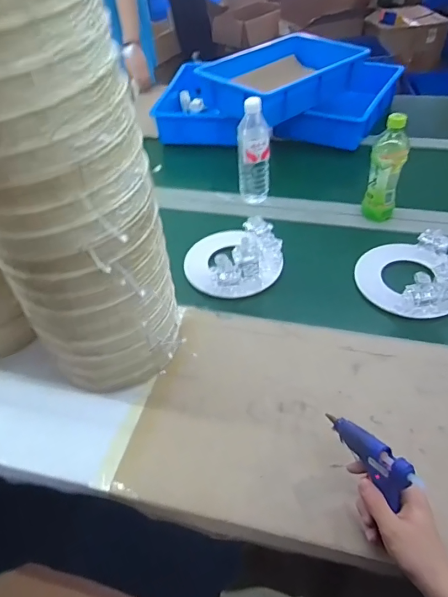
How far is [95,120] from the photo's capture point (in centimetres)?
42.2

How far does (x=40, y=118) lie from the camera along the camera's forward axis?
15.39 inches

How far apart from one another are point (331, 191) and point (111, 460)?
0.996m

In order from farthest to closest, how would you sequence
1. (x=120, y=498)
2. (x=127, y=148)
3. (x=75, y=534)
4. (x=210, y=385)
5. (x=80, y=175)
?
(x=75, y=534) > (x=210, y=385) > (x=120, y=498) > (x=127, y=148) > (x=80, y=175)

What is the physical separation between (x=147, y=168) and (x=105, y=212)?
0.319ft

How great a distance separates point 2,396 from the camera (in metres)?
0.723

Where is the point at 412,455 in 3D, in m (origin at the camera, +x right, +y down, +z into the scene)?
(0.257, 0.214, 0.597)

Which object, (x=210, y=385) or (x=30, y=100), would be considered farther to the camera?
(x=210, y=385)

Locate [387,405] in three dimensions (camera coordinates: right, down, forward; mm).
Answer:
(235, 155, 632)

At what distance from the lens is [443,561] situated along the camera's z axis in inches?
18.05

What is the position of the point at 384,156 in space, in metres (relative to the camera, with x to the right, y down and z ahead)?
(0.321, -0.284, 0.873)

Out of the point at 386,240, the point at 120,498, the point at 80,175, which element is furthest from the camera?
the point at 386,240

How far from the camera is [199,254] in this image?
0.905m

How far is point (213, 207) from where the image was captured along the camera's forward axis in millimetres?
1098

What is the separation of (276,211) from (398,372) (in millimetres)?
521

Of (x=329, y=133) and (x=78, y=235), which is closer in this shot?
(x=78, y=235)

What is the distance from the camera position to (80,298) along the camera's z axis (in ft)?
1.748

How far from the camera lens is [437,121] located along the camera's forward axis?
61.37 inches

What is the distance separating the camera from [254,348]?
2.473ft

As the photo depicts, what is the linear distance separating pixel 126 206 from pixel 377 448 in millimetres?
394

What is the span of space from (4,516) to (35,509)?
0.084 metres

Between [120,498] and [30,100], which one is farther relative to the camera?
[120,498]

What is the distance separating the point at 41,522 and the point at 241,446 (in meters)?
0.910
